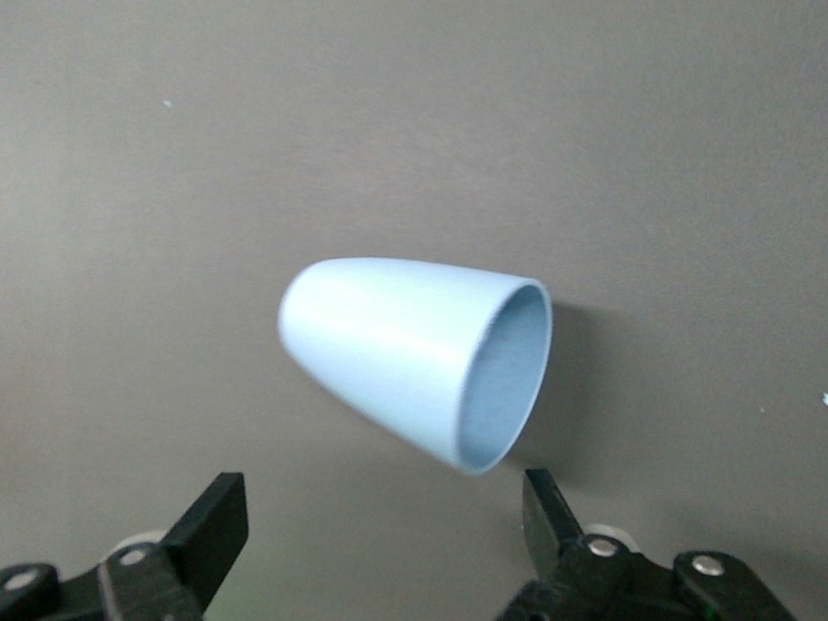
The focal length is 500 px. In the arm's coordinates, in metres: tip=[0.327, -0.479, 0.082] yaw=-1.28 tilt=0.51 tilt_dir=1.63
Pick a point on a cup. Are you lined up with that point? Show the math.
Cup: at (401, 370)
Where the gripper would land: (480, 450)
Error right in the picture: about -0.001 m
Error up in the picture: about 0.043 m
Picture right, in the arm's axes = (cos(yaw), sin(yaw)) = (cos(-1.28), sin(-1.28)) = (0.287, -0.958)
Picture up, in the arm's axes = (-sin(yaw), cos(yaw)) = (0.958, 0.287)
Move = error right * picture right + error up * picture up = -0.001 * (0.287, -0.958) + 0.043 * (0.958, 0.287) = (0.041, 0.013) m
New position = tip + move = (0.327, -0.479) + (0.041, 0.013) = (0.368, -0.466) m
Distance to move = sqrt(0.041^2 + 0.013^2) = 0.043 m
Lined up (within 0.02 m)? 0.043 >= 0.02, so no
